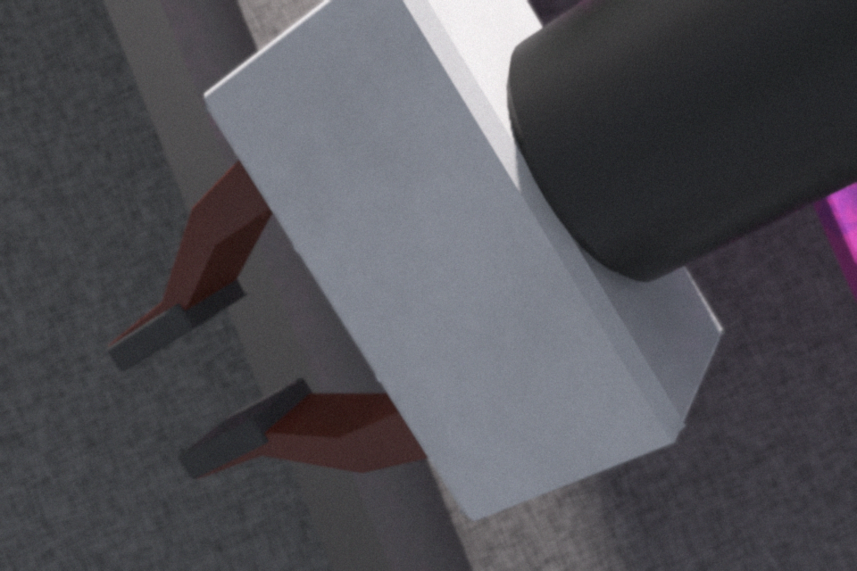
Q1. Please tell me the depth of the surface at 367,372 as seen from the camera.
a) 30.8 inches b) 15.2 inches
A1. a

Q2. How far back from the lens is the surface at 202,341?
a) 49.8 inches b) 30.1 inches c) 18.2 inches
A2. a

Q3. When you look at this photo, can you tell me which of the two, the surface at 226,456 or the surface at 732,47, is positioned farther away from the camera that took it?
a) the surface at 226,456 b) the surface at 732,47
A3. a

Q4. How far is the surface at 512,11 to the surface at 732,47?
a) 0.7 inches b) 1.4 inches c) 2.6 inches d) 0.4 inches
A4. c

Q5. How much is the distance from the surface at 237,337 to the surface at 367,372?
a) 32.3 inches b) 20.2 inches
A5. b

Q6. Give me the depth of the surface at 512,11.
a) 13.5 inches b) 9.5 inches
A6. b

